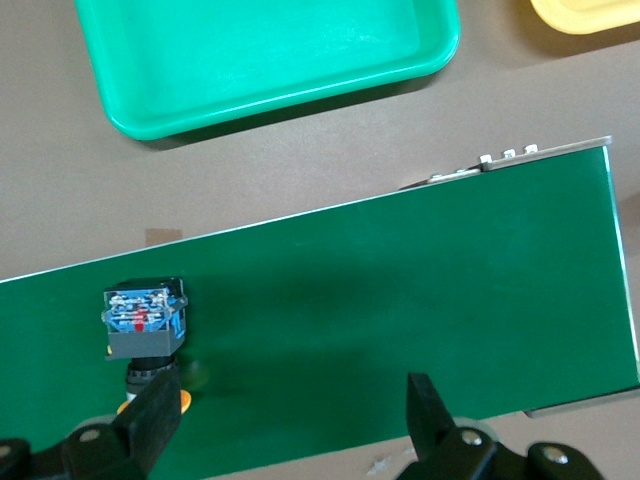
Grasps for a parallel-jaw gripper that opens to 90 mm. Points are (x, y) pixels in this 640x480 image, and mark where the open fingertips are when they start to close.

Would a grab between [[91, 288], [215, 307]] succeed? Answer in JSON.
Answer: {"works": true}

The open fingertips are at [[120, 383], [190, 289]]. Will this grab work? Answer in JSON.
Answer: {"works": false, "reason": "blocked"}

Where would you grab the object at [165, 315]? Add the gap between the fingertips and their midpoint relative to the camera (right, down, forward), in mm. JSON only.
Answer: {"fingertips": [[153, 359], [154, 264]], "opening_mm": 56, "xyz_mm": [-98, 41, 225]}

